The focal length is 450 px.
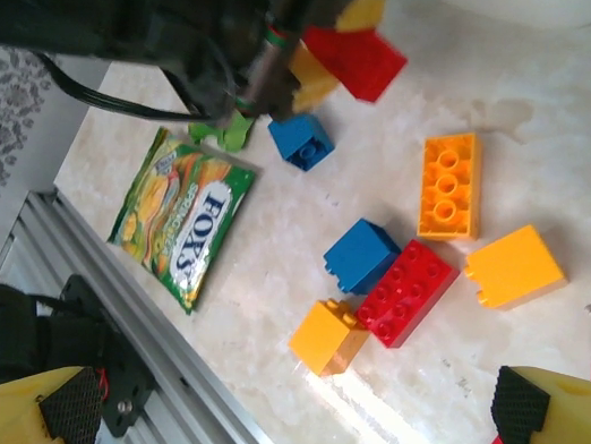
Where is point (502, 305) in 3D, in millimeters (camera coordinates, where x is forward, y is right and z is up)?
(233, 109, -44)

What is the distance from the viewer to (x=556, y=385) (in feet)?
0.26

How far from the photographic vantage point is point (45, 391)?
0.08 meters

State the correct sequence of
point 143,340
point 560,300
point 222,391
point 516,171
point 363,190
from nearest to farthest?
point 560,300 < point 516,171 < point 363,190 < point 222,391 < point 143,340

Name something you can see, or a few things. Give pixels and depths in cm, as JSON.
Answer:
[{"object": "metal rail", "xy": [138, 318], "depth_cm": 46.5}, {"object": "red lego", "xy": [409, 289], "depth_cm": 27.1}]

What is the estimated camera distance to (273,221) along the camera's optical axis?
37.5 centimetres

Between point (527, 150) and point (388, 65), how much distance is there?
0.339 feet

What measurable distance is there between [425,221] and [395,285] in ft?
0.14

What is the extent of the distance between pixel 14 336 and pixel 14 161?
35.7 centimetres

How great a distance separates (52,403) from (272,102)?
0.17 metres

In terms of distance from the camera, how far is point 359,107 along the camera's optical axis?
1.144 feet

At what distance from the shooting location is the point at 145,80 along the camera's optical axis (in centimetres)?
54.2

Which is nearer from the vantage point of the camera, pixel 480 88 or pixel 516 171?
pixel 516 171

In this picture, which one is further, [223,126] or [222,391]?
[222,391]

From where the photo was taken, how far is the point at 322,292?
332mm

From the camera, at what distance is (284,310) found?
0.35 meters

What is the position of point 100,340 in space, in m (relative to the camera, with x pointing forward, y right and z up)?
(0.451, -0.199, -0.120)

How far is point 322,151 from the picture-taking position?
1.165 ft
